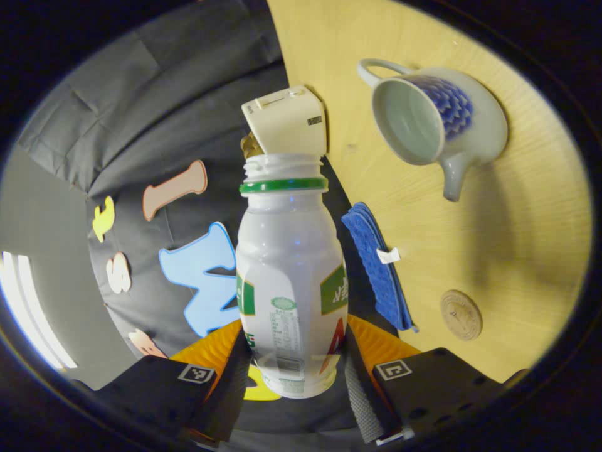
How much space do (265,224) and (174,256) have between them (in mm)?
679

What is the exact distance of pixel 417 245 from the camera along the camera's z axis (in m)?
0.274

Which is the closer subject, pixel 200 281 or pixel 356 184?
pixel 356 184

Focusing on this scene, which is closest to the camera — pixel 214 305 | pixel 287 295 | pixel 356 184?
pixel 287 295

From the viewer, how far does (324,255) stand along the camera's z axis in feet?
0.277

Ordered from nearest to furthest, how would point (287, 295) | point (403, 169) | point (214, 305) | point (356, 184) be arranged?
point (287, 295) → point (403, 169) → point (356, 184) → point (214, 305)

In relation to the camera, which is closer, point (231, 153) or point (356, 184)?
point (356, 184)

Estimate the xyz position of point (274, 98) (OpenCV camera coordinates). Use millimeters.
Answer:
(-48, -289, 323)

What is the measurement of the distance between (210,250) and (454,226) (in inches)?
23.95

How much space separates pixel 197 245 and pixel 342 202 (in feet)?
1.577

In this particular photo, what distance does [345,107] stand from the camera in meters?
0.280

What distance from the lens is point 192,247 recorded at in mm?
583

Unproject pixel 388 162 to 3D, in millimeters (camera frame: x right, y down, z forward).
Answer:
(128, -105, 259)

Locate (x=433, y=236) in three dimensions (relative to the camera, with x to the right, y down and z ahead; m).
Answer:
(0.176, 0.016, 0.225)

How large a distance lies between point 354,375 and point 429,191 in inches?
8.70

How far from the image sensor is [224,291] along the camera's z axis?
0.557 m

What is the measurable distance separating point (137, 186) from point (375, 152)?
0.916 m

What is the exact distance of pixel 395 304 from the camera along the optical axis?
1.253 ft

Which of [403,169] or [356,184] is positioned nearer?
[403,169]

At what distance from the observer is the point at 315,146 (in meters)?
0.471

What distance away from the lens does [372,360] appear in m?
0.072

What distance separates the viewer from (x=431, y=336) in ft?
0.943

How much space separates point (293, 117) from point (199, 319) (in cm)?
73.3
